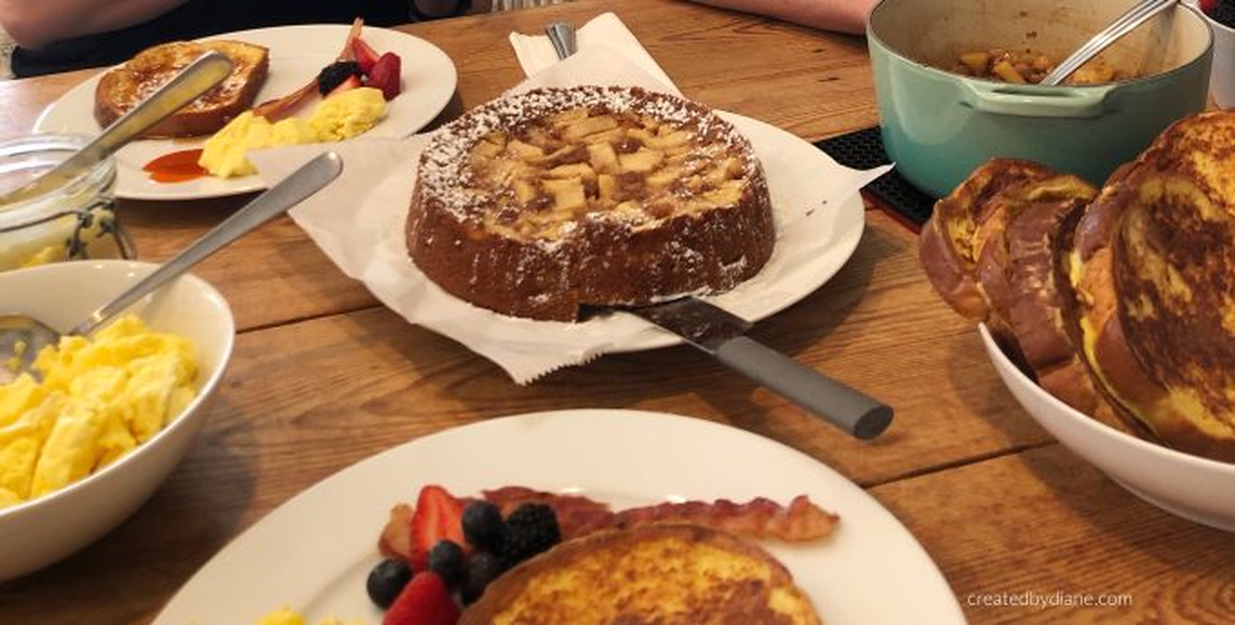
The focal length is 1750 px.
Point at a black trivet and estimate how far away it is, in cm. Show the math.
Pixel: (885, 184)
Endpoints: (838, 135), (927, 218)
Size in pixels = sqrt((927 - 838)^2 + (218 - 135)^2) = 122 px
True size ≈ 7.8 cm
Depth = focal length * true size / size in pixels = 1750 * 7.8 / 122 = 111.9 cm
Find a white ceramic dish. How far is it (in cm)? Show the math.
Pixel: (520, 337)
Endpoints: (345, 271), (858, 233)
Size in pixels = sqrt((858 - 345)^2 + (271 - 233)^2) = 514 px
True size ≈ 30.1 cm
Depth = focal length * true size / size in pixels = 1750 * 30.1 / 514 = 102.5 cm
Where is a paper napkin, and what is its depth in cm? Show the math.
Pixel: (589, 40)
Endpoints: (511, 42), (663, 69)
Size in pixels = sqrt((663 - 511)^2 + (69 - 42)^2) = 154 px
True size ≈ 11.9 cm
Depth = focal length * true size / size in pixels = 1750 * 11.9 / 154 = 135.2 cm
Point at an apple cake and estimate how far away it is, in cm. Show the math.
Pixel: (589, 204)
Endpoints: (411, 208), (767, 197)
Size in pixels = sqrt((767 - 411)^2 + (208 - 197)^2) = 356 px
True size ≈ 20.7 cm
Depth = focal length * true size / size in pixels = 1750 * 20.7 / 356 = 101.8 cm
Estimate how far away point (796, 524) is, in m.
0.803
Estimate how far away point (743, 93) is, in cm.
127.7
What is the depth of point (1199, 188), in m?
0.876
